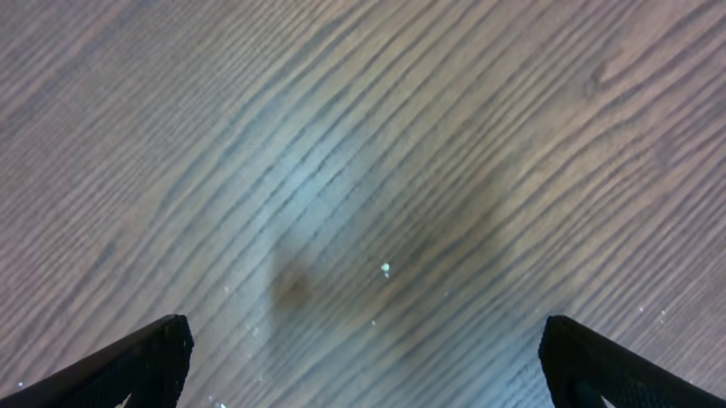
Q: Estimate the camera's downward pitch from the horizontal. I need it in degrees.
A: 88°
